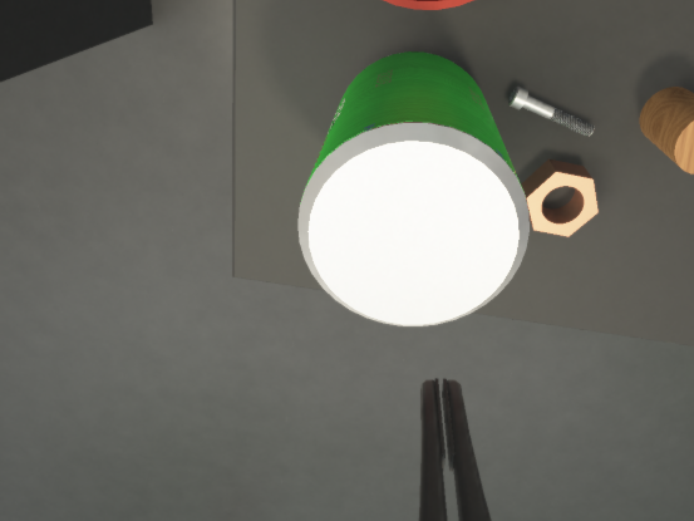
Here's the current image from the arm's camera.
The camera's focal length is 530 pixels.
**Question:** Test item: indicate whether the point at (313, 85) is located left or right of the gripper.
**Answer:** Left.

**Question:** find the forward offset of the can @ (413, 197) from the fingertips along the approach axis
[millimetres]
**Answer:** Roughly 69 mm.

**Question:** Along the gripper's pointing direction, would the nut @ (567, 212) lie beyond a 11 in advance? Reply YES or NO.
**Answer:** NO.

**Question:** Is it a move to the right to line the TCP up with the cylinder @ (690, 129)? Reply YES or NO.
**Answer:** YES.

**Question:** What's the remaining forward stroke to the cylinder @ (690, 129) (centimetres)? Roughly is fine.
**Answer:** Roughly 14 cm.

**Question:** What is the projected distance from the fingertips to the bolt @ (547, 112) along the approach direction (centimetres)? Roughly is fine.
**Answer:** Roughly 17 cm.

